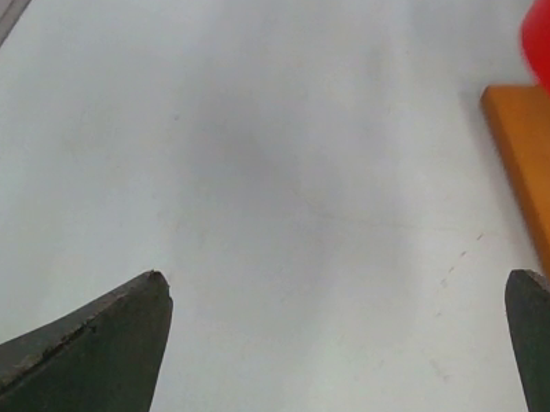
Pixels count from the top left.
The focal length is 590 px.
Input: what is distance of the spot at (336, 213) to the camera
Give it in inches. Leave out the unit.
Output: 15.6
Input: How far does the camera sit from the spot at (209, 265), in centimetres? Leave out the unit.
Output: 36.9
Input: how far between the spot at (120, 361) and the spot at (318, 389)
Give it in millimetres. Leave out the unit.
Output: 228
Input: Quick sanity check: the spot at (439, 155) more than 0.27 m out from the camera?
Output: yes
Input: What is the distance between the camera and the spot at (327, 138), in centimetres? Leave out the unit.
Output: 43.2
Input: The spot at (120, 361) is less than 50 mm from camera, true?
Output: no
